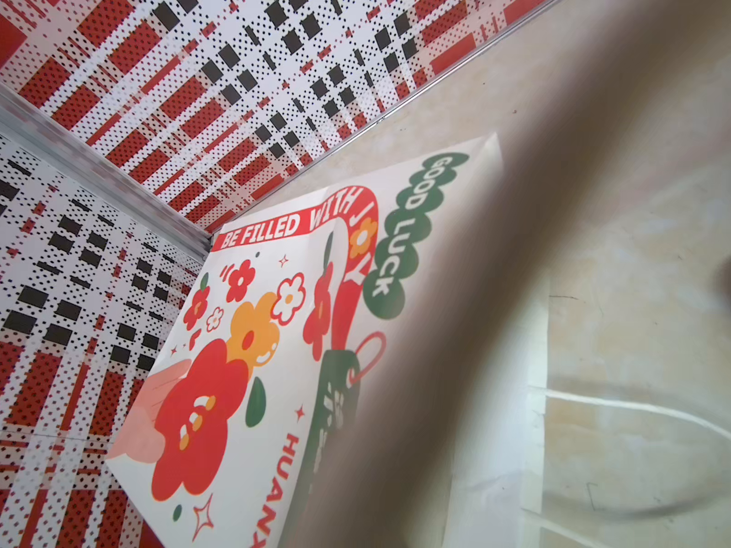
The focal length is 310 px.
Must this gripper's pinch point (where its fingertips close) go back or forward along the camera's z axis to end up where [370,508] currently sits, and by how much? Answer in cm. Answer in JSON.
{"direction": "back", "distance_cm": 3.0}

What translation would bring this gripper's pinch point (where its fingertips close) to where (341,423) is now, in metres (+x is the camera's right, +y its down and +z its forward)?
(-0.003, 0.002, 0.020)

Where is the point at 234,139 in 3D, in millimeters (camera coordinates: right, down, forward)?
(-210, -200, 474)

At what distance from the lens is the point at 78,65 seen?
35.4 cm

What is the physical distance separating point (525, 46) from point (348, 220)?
1.276ft

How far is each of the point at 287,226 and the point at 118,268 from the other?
36.1 centimetres

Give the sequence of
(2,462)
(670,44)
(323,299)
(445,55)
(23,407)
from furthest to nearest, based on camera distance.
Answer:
(445,55) → (670,44) → (23,407) → (2,462) → (323,299)

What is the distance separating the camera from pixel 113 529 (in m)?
0.300

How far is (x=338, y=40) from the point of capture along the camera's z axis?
42.4 cm

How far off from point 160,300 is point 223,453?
0.397 m

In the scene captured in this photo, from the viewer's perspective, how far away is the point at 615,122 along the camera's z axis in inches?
11.53

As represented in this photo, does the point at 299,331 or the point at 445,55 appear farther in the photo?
the point at 445,55

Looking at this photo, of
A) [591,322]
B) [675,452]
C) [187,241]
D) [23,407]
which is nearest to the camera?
[675,452]

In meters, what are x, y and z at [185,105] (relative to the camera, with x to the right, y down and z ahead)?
(-0.259, -0.226, 0.421)

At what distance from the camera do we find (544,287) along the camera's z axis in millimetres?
253

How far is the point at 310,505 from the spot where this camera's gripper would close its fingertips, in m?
0.042

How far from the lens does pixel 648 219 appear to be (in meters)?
0.243

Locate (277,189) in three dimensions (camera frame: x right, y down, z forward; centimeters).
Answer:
(-15.9, -14.1, 53.8)

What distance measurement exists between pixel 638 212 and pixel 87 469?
0.550m

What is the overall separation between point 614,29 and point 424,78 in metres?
0.235

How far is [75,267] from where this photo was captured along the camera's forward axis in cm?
36.8

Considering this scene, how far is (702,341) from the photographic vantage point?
198mm

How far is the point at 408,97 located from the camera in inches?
18.83

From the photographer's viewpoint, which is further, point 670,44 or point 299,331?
point 670,44

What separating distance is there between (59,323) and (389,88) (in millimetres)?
534

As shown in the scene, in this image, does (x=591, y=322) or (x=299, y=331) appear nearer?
(x=299, y=331)

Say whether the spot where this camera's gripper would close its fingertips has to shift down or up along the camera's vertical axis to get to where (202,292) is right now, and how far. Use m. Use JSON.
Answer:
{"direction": "up", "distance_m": 0.035}
